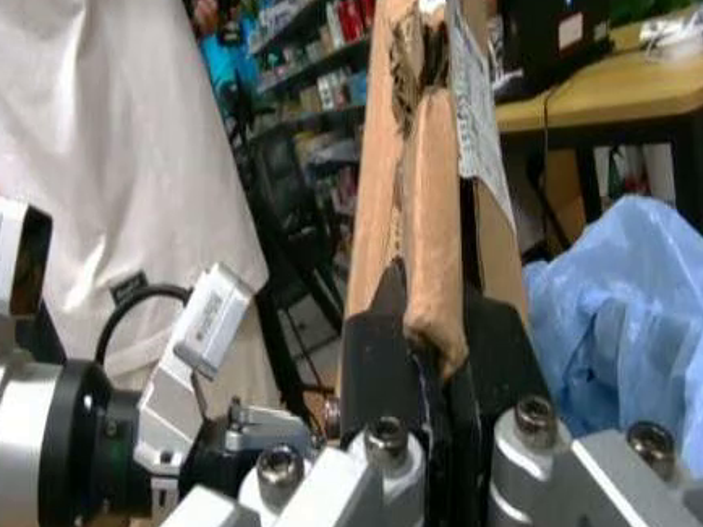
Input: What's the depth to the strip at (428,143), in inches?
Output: 4.9 in
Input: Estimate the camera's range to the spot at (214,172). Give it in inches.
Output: 28.6 in
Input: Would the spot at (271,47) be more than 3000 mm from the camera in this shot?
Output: yes
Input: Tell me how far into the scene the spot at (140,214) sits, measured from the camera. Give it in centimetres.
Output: 69.8 cm
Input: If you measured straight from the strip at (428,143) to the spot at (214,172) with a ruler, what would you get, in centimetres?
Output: 63.8 cm
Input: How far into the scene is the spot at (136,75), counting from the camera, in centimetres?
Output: 68.8 cm
